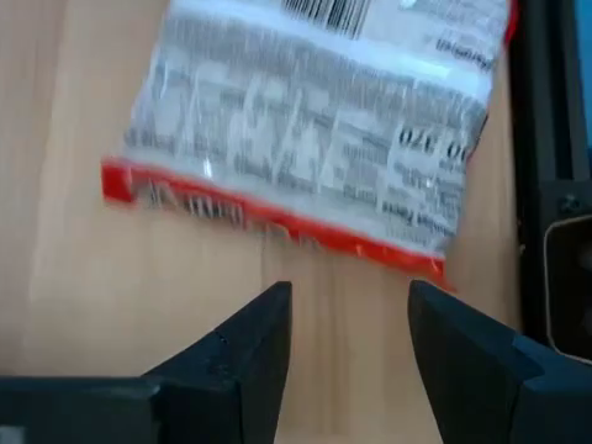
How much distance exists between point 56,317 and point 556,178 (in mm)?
207

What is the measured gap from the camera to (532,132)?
6.05 inches

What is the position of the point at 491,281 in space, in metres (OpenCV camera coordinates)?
(0.078, 0.024, 0.155)

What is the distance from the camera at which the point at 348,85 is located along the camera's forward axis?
14.0cm

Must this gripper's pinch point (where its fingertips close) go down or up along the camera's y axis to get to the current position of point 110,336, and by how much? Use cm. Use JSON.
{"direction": "down", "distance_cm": 2.6}

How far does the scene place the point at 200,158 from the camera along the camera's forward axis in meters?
0.15

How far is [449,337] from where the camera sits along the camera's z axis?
0.08 meters

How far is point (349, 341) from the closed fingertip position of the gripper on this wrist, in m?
0.05

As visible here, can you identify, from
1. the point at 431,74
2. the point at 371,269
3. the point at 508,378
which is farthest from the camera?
the point at 371,269

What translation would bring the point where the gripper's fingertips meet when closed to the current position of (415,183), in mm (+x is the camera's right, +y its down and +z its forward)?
(28, -34, 31)

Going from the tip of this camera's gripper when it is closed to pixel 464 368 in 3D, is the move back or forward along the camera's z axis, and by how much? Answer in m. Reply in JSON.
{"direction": "back", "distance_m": 0.037}

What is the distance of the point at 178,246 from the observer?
16.7cm

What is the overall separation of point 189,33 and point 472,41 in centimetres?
10.2

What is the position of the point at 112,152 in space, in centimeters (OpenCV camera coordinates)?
(-7.8, -3.0, 17.4)

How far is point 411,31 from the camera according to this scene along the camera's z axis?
0.460ft

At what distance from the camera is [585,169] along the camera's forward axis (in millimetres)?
148

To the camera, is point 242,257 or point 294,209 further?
point 242,257

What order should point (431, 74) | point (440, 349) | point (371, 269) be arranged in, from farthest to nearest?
point (371, 269), point (431, 74), point (440, 349)

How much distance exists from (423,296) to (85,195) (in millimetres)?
148

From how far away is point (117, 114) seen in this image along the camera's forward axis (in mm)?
175

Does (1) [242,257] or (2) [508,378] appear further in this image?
(1) [242,257]

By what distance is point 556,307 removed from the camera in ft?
0.42

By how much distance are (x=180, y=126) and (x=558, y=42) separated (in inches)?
6.05

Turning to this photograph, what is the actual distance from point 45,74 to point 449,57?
17.1 centimetres

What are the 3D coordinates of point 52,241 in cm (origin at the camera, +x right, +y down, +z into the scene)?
(-10.3, 0.8, 17.3)
